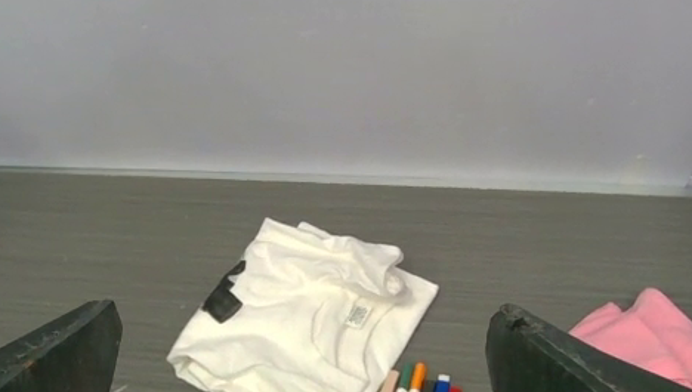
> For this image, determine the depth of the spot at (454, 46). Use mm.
705
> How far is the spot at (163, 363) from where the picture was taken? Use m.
0.714
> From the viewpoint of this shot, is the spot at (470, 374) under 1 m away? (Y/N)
Y
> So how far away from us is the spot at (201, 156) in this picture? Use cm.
90.6
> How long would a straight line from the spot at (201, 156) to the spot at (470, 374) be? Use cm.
48.1
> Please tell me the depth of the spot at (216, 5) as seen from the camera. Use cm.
71.5
